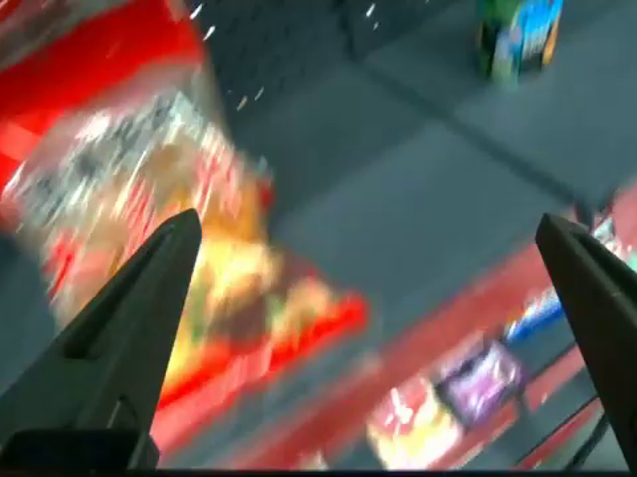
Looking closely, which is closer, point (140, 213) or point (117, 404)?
point (117, 404)

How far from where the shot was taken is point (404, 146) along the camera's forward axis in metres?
0.369

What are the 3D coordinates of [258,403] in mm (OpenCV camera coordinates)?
(-36, 99, 261)

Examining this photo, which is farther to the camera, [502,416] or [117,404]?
[502,416]

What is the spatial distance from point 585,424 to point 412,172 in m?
0.913

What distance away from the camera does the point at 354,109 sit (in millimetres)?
418

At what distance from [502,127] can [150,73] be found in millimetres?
266

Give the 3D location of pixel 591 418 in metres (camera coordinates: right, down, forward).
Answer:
(0.610, 0.403, 0.934)

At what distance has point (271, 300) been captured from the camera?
253 millimetres

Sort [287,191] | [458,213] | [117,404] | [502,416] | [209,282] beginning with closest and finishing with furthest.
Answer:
[117,404] < [209,282] < [458,213] < [287,191] < [502,416]

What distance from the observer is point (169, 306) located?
4.05 inches

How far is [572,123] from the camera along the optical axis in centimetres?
33.2

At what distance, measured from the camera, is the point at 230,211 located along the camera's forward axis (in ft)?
0.852

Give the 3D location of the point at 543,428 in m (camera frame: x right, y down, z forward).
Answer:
(0.486, 0.412, 0.907)

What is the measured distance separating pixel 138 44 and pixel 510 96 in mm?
294

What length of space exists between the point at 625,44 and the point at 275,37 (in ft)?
1.038

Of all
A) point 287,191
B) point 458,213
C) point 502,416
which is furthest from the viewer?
point 502,416

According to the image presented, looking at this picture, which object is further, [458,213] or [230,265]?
[458,213]

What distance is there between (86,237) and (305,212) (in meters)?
0.155

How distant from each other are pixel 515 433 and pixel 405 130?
81.7 centimetres

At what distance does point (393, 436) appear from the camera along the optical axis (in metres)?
0.598

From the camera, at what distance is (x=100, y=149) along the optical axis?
0.269 metres

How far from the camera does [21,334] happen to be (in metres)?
0.355
